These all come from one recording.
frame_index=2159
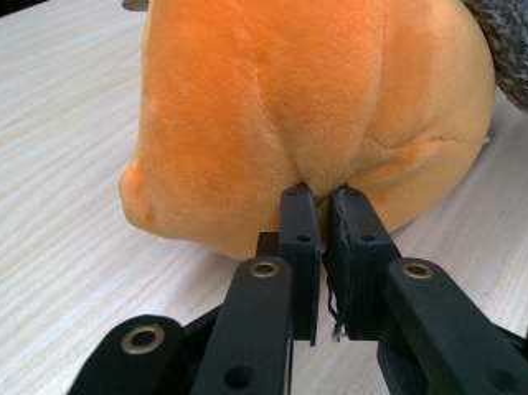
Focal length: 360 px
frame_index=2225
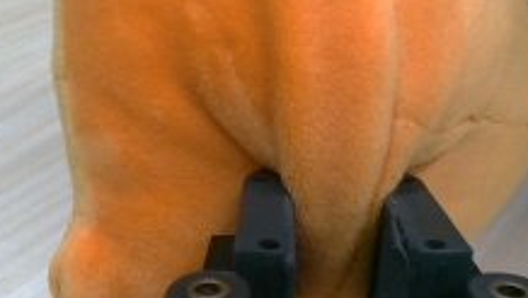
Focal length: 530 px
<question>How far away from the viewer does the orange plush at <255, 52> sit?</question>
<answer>~9.8 cm</answer>
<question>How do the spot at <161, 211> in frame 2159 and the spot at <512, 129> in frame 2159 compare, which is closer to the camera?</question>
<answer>the spot at <161, 211> in frame 2159</answer>
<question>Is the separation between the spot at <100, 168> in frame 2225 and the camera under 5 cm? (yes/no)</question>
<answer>no</answer>
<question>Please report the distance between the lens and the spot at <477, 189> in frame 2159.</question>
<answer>~16.9 cm</answer>
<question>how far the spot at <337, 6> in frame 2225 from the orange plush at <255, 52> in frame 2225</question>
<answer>~1.9 cm</answer>
